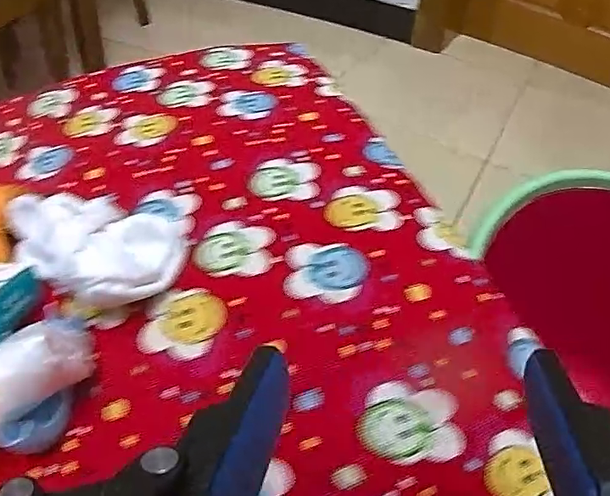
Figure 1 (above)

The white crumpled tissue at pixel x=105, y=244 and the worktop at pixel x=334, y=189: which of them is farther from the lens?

the worktop

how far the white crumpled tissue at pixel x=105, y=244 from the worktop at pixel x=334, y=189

about 134 millimetres

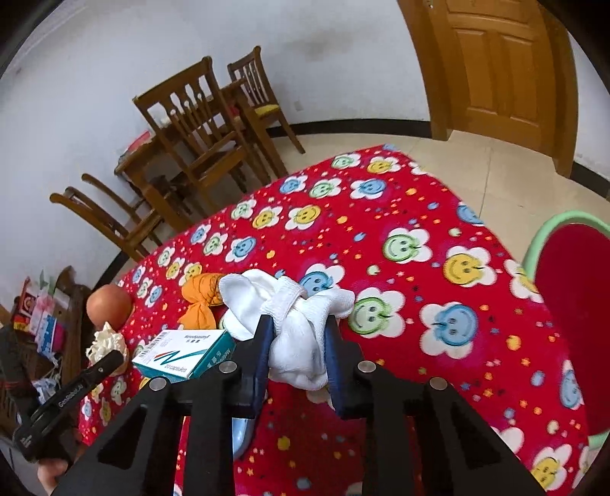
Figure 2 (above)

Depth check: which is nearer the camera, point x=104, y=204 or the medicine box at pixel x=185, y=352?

the medicine box at pixel x=185, y=352

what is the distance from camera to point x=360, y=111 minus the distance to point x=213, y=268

about 1171 millimetres

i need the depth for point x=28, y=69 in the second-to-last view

about 1541 millimetres

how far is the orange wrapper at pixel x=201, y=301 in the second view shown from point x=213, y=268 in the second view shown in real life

about 61 millimetres

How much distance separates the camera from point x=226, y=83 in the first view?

about 379 millimetres

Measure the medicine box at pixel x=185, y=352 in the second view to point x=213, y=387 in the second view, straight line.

about 100 millimetres

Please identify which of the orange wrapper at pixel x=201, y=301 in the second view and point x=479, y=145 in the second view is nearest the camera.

the orange wrapper at pixel x=201, y=301 in the second view

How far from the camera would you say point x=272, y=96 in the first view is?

about 369 millimetres

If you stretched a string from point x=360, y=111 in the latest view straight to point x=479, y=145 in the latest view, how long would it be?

about 872 millimetres

